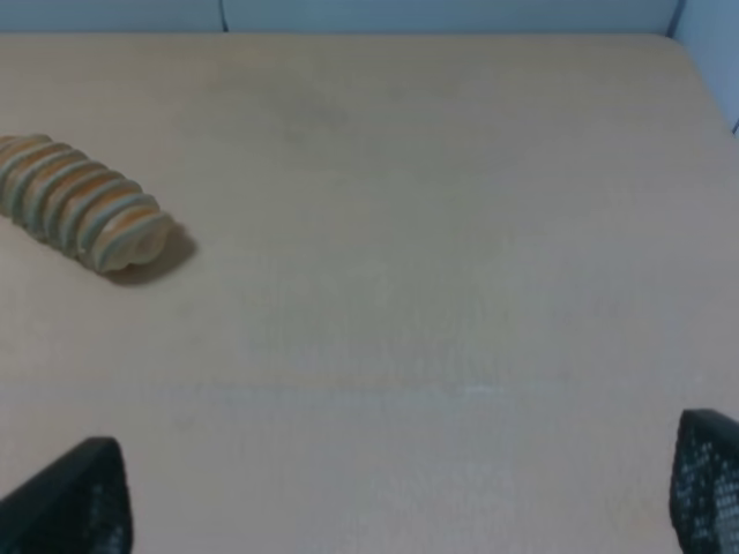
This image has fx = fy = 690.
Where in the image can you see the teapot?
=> I don't see any teapot in this image.
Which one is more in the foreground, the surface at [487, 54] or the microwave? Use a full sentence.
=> I can't answer that: there isn't a microwave in the photo.
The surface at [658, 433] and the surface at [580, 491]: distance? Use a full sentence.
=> Measured in 3D, the distance from the surface at [658, 433] to the surface at [580, 491] is 5.8 cm.
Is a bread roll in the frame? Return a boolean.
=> True
